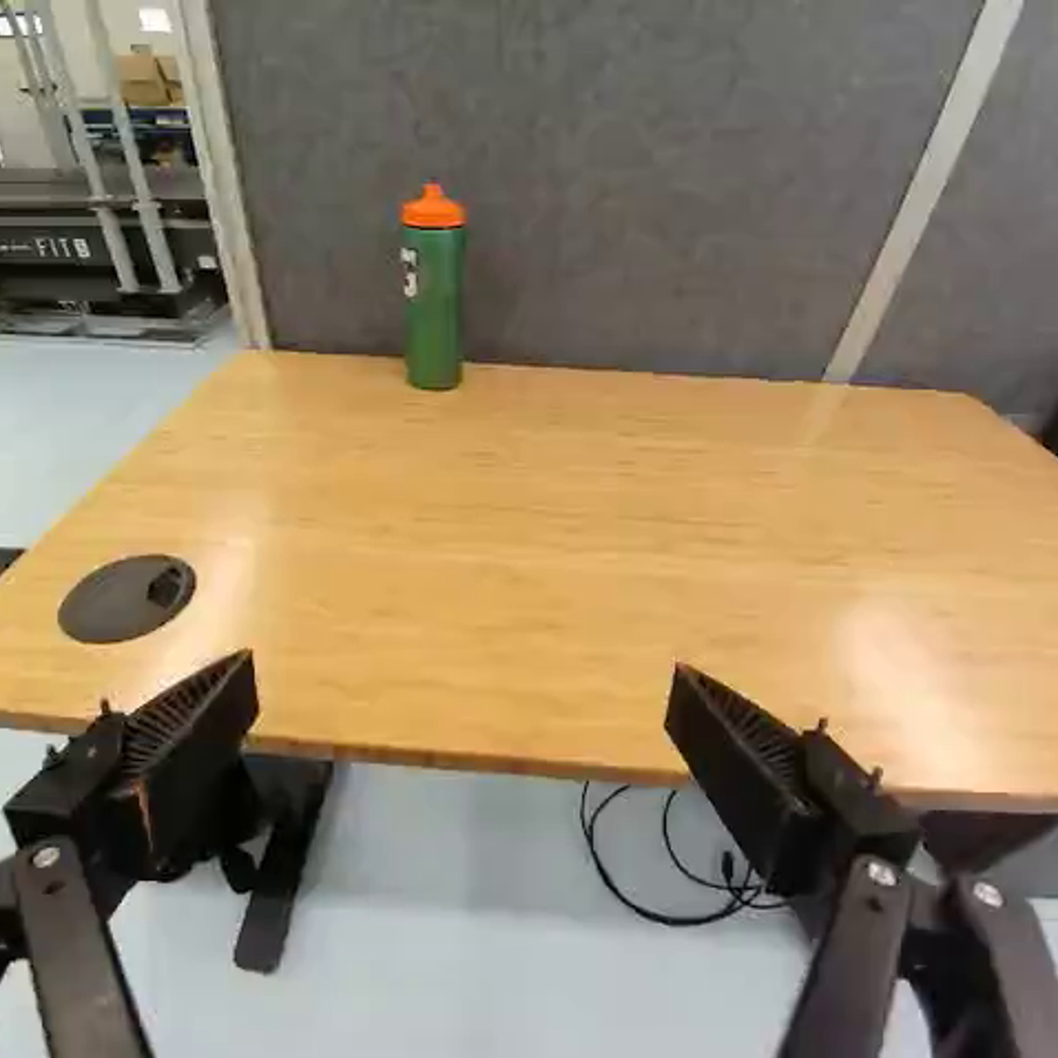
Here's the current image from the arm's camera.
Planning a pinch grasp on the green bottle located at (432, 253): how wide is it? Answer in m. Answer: 0.065 meters
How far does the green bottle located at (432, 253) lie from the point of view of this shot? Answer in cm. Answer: 58.7 centimeters
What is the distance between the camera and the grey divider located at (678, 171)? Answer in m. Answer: 0.630 meters
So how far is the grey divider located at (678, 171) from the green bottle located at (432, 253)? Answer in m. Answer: 0.322 meters
